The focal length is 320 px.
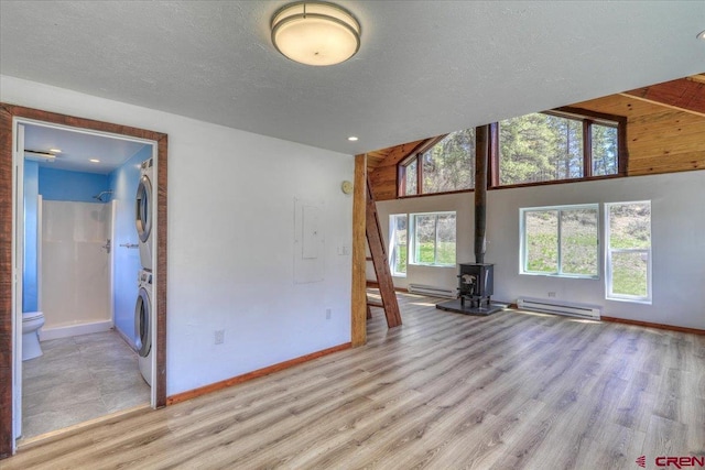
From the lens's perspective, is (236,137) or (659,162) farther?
(659,162)

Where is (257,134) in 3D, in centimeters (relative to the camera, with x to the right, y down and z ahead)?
(-92, -97, 308)

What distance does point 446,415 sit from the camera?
2.39 meters

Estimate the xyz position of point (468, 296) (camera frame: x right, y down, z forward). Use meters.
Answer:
(2.17, 1.15, 5.97)

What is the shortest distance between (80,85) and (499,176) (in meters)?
6.60

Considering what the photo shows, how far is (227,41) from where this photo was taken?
1.58 meters

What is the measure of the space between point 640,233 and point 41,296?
8550mm

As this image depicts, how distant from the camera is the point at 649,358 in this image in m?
3.53

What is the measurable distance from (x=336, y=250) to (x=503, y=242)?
4087mm

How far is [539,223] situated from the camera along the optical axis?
6.04 metres

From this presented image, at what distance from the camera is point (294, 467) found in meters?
1.84

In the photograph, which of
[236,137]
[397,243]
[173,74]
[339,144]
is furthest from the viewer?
[397,243]

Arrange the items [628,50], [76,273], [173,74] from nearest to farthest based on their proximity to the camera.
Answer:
[628,50], [173,74], [76,273]

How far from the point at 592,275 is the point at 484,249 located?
5.73ft

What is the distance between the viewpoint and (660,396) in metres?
2.66

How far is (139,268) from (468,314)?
497cm

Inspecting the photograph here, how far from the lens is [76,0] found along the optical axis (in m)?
1.30

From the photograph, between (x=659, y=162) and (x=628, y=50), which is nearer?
(x=628, y=50)

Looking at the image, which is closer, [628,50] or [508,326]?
[628,50]

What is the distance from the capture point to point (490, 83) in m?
2.00

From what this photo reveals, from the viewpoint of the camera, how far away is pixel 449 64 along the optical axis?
1787 mm

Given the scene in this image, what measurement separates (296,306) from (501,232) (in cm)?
471

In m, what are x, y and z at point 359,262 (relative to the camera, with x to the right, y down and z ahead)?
(0.09, 0.35, 4.05)
